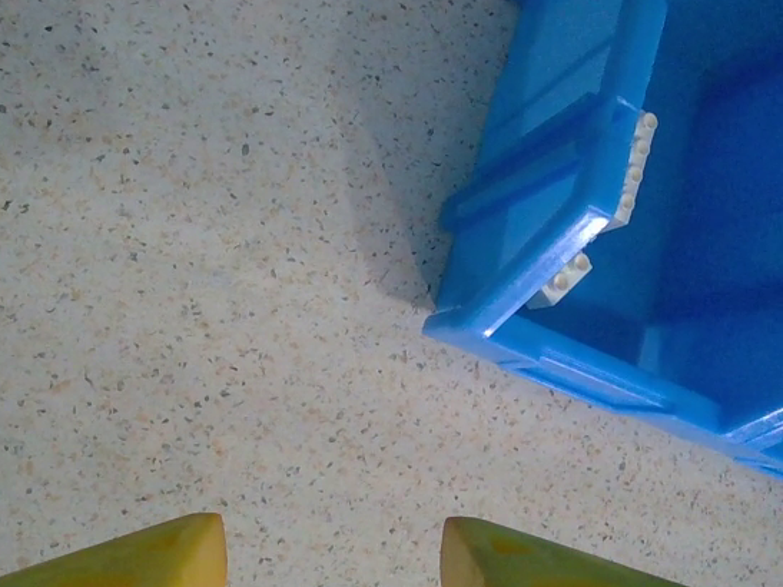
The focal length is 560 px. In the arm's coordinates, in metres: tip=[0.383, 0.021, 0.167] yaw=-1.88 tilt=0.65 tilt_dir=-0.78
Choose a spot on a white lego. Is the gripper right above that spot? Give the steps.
White lego: at (574, 277)
Going straight down, the gripper lands at: (217, 454)
Error right in the image ~ 0.166 m
Error up in the image ~ 0.084 m
Image right, in the arm's axes = (cos(yaw), sin(yaw)) = (cos(-1.88), sin(-1.88)) = (-0.304, -0.953)
Image up, in the arm's axes = (-sin(yaw), cos(yaw)) = (0.953, -0.304)
Move = error right * image right + error up * image up = 0.166 * (-0.304, -0.953) + 0.084 * (0.953, -0.304) = (0.030, -0.184) m
Goal = tip + move = (0.383, 0.021) + (0.030, -0.184) = (0.413, -0.163) m
Distance to move = sqrt(0.030**2 + (-0.184)**2) = 0.186 m
Lined up (within 0.02 m)? 0.186 >= 0.02, so no
